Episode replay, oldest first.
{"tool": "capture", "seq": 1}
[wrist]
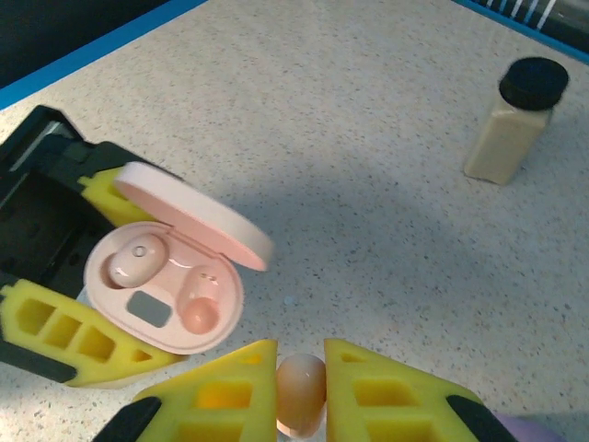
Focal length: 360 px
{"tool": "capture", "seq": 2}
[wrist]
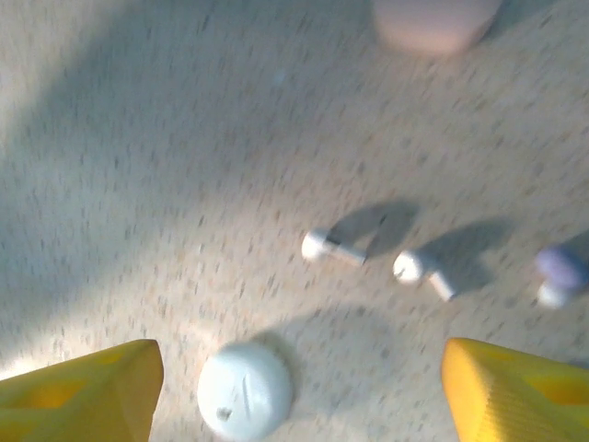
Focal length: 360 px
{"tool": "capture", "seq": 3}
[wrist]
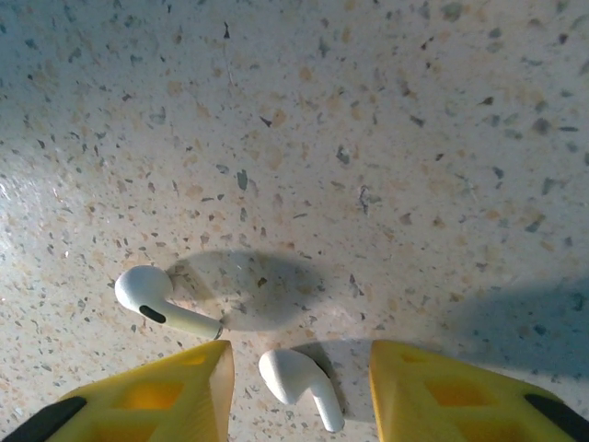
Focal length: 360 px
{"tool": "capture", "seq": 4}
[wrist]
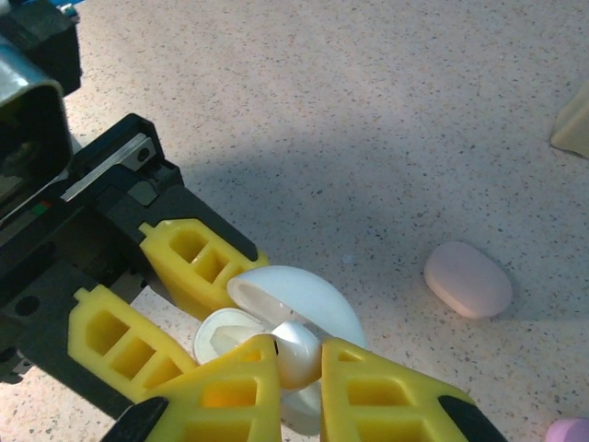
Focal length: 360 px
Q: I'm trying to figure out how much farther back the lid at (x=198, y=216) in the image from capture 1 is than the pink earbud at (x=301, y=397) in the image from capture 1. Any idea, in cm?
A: 2.4
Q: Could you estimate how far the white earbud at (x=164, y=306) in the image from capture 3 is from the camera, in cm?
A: 9.9
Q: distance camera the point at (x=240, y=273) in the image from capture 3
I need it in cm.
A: 10.3
